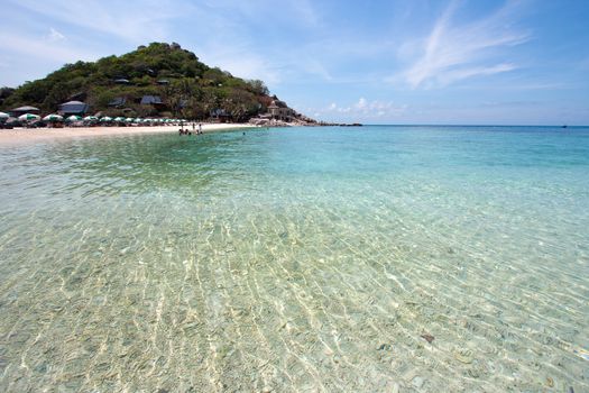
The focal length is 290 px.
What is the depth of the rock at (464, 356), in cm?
308.4
